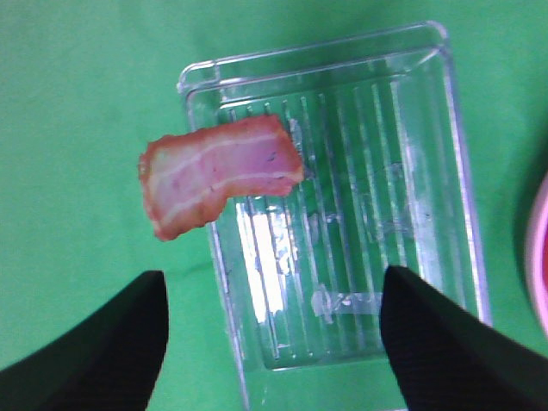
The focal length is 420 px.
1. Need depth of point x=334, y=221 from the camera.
About 256 mm
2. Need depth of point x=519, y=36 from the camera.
About 232 mm
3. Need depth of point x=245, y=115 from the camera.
About 247 mm
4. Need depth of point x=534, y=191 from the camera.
About 247 mm
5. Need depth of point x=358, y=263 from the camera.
About 260 mm
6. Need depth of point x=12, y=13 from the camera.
About 243 mm
